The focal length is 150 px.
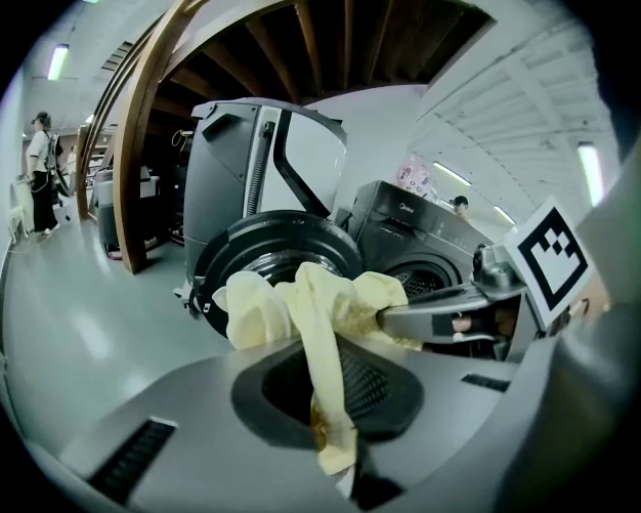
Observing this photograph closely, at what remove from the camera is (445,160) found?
264.7 cm

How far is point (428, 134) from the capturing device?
212.8cm

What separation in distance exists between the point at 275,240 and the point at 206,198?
1.445 ft

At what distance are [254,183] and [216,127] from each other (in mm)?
259

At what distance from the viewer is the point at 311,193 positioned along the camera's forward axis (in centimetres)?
55.8

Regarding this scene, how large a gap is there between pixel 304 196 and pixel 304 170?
0.308ft

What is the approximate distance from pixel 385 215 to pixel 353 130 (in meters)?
1.56

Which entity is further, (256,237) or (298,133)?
(298,133)

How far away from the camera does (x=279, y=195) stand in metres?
0.53

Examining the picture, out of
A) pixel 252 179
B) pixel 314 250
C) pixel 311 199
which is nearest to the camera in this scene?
pixel 314 250

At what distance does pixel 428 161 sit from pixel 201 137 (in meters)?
4.69

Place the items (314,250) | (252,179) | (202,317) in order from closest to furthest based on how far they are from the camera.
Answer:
(314,250) → (252,179) → (202,317)

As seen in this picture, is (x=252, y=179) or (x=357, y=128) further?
(x=357, y=128)

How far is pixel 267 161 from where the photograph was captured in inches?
18.52

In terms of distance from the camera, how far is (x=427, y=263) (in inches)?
18.68

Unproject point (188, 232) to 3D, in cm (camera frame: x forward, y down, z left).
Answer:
(54.4, -10.3, 57.1)

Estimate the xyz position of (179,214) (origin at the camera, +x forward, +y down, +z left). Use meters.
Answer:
(1.080, -0.384, 1.277)

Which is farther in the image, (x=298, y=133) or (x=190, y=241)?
(x=190, y=241)

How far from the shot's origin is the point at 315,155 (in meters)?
0.50

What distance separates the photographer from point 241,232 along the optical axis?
28.3 cm

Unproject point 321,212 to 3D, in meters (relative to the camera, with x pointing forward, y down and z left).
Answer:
(0.620, -0.182, -0.002)

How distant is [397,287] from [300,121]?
23.42 inches

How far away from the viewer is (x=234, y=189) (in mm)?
491
